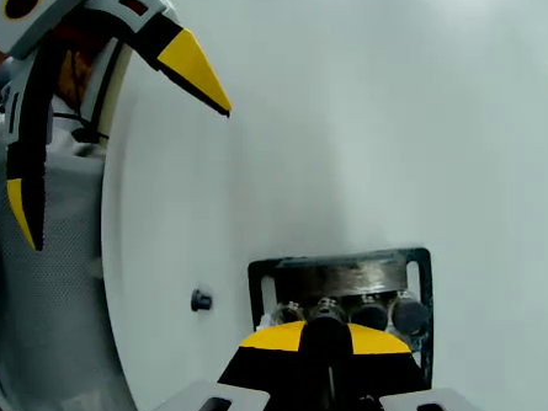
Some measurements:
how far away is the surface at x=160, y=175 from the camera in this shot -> The camera's distance to the surface at x=160, y=175 comes out to 232 mm.
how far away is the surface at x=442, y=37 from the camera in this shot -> The camera's distance to the surface at x=442, y=37 comes out to 191 mm.
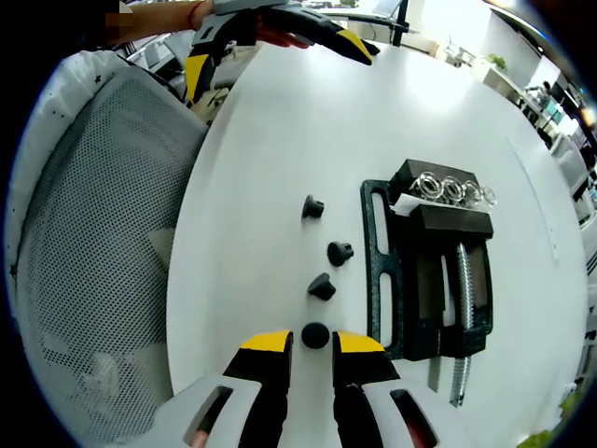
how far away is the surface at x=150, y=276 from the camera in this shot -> The camera's distance to the surface at x=150, y=276 comes out to 152 mm.
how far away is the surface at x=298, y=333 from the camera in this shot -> The camera's distance to the surface at x=298, y=333 comes out to 133 mm.
